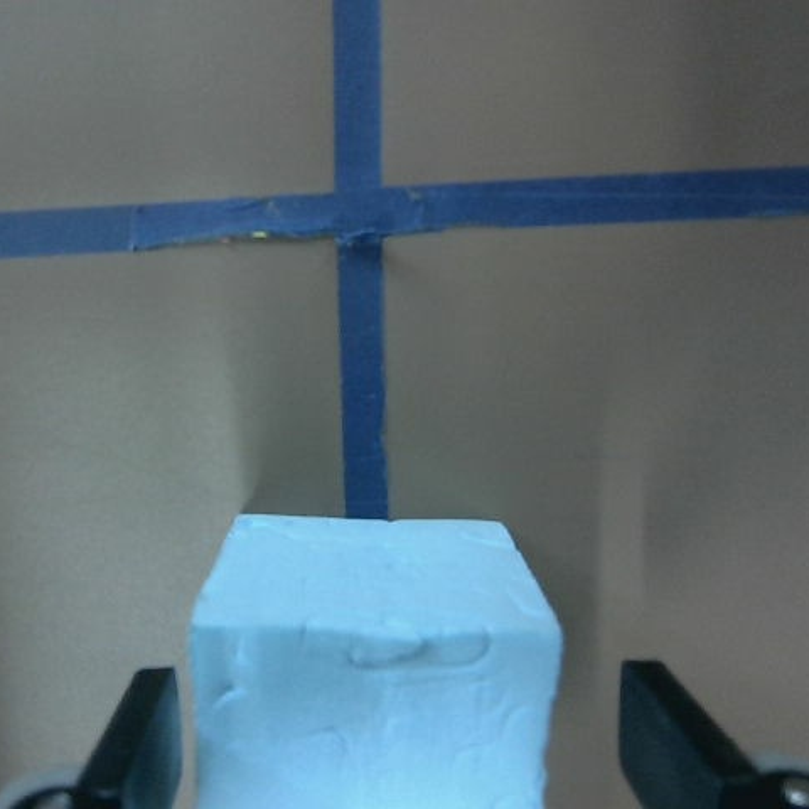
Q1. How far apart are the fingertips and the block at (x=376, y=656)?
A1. 4.3 cm

